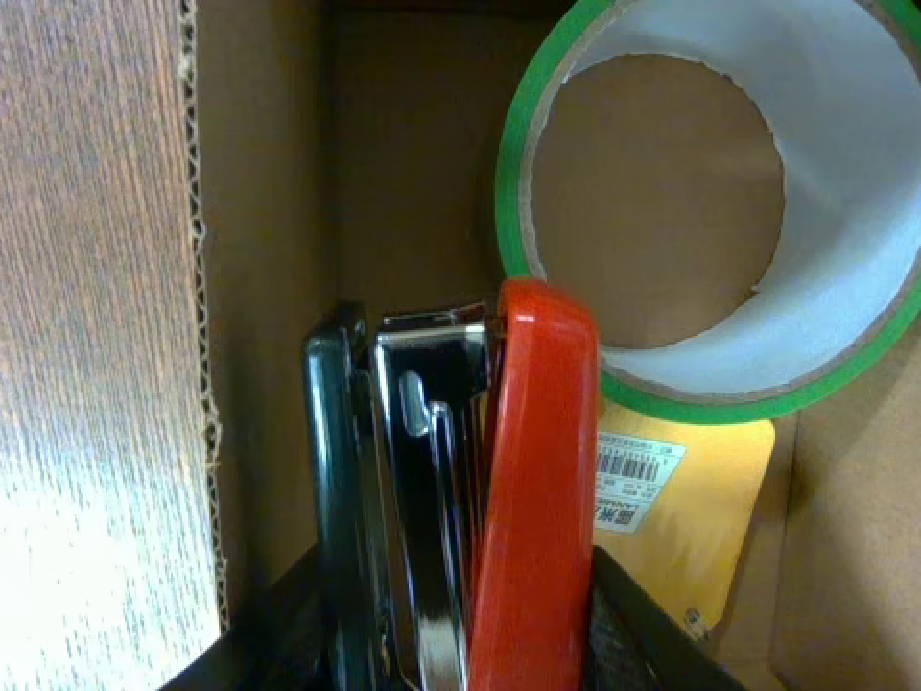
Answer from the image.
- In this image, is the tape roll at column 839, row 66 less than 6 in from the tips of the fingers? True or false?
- True.
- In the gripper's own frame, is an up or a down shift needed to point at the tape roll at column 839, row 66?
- Up.
